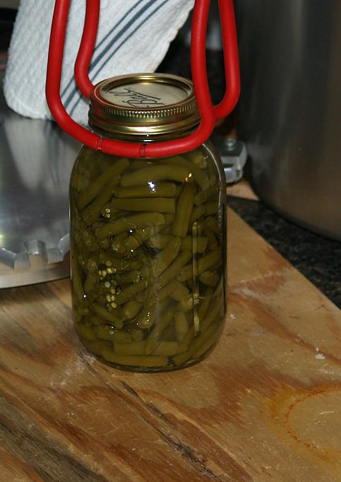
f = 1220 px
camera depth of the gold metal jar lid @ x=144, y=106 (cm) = 75.5
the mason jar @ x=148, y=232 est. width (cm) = 9.9
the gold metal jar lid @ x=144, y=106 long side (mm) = 65
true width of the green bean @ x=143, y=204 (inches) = 0.3
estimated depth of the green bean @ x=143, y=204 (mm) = 770
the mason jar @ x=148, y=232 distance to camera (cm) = 77.6
